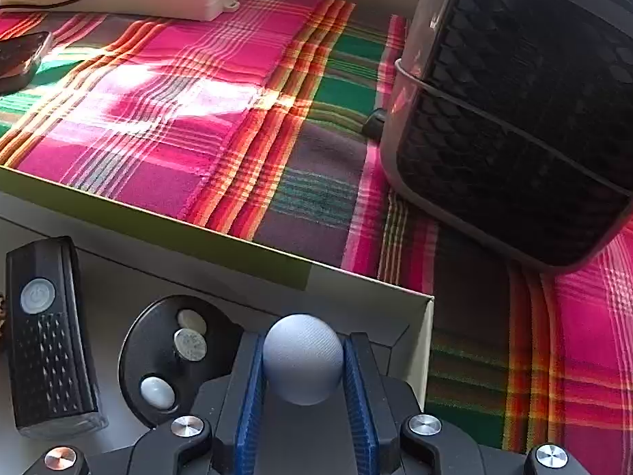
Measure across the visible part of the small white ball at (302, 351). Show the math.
Real span ≈ 2.6 cm
Opposite edges: (302, 314), (302, 405)
Span in pixels = 405 - 314 = 91 px
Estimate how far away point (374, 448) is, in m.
0.073
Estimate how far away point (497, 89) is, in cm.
13.0
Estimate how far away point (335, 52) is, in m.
0.287
